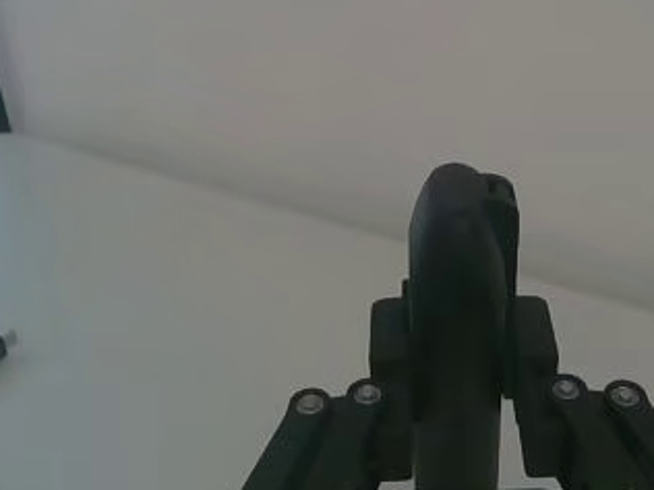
In terms of distance to the camera, between point (522, 352) and point (116, 350) the larger belongs to point (116, 350).
The distance from the camera to point (108, 112) is 66.6 cm.
From the lens, point (472, 52) is about 44.7 cm away.
The distance from the camera to point (466, 83) is 46.1 cm.
